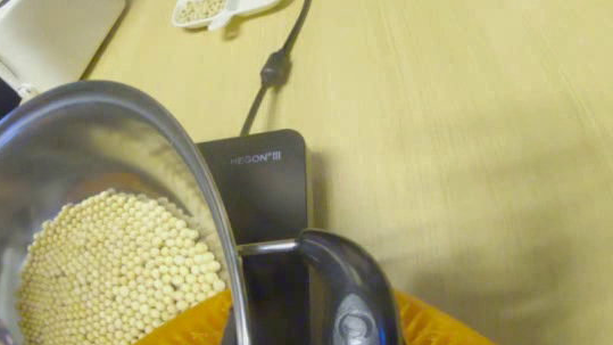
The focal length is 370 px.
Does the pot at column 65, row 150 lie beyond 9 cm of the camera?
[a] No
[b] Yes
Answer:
b
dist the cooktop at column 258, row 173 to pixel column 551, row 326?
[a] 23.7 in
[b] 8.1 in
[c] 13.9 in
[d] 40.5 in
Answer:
b
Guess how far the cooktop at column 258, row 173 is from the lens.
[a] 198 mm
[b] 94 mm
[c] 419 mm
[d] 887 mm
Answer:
a
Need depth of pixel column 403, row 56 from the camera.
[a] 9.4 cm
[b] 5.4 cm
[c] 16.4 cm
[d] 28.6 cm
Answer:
d
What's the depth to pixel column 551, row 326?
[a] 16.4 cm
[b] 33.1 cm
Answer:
a
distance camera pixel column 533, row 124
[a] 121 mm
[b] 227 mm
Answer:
b
